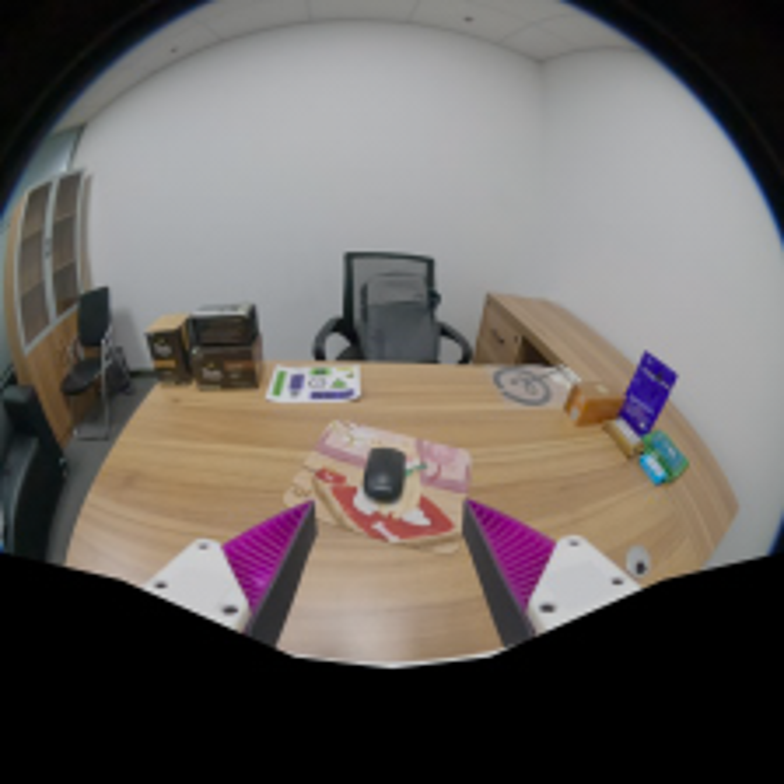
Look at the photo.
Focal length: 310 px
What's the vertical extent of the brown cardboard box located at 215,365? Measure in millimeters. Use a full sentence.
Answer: In this pose, the height of the brown cardboard box located at 215,365 is 91mm.
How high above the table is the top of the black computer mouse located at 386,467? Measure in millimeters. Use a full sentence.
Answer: Measured up from the table, the highest point of the black computer mouse located at 386,467 is at 31mm.
